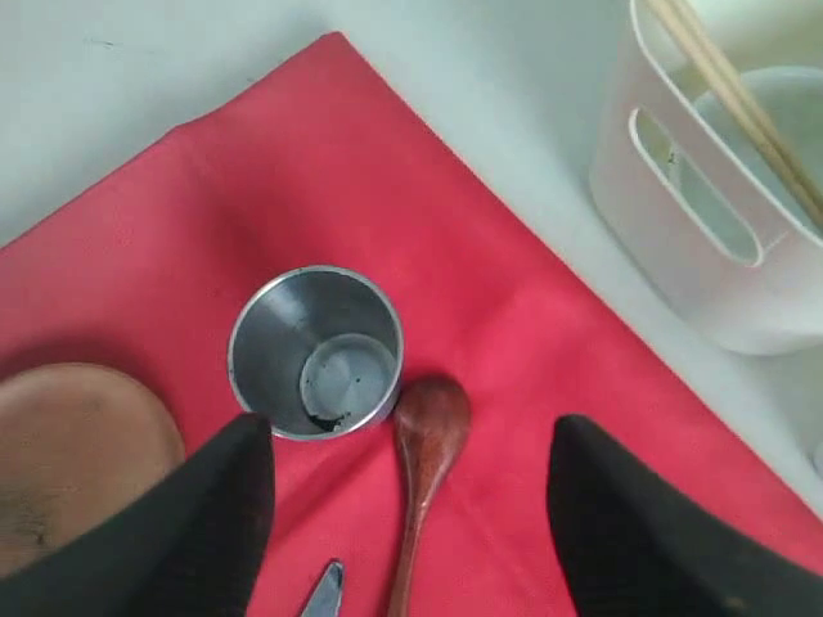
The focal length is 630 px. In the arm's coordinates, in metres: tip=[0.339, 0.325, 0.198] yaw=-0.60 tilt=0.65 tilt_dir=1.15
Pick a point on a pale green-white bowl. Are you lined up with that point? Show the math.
Pale green-white bowl: at (785, 104)
Going straight down, the gripper lands at: (459, 466)
Gap right in the image: about 0.172 m
Gap up in the image: about 0.184 m
Image right, in the arm's axes = (cos(yaw), sin(yaw)) = (cos(-0.60), sin(-0.60)) = (0.825, -0.565)
Image up, in the arm's axes = (-sin(yaw), cos(yaw)) = (0.565, 0.825)
Move = gap right * image right + gap up * image up = 0.172 * (0.825, -0.565) + 0.184 * (0.565, 0.825) = (0.246, 0.055) m
Target = tip + move = (0.339, 0.325) + (0.246, 0.055) = (0.585, 0.380) m
Length of the move = sqrt(0.246^2 + 0.055^2) = 0.252 m
Lined up (within 0.02 m)? 0.252 >= 0.02, so no
